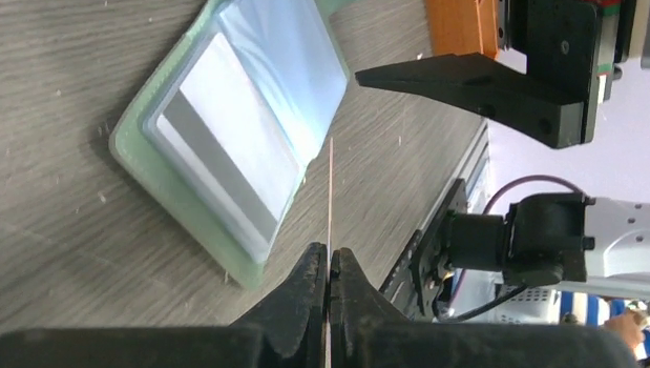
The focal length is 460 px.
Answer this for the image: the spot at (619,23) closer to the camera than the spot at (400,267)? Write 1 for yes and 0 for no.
1

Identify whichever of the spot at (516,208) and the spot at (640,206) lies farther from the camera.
The spot at (516,208) is farther.

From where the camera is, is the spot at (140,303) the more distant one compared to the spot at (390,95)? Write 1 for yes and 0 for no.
0

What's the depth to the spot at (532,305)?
Close to 31.8in.

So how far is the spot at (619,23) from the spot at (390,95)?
~8.1in

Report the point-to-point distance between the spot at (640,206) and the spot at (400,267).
Looks like 9.0in.

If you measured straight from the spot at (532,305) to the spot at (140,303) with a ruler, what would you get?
It comes to 31.5in.

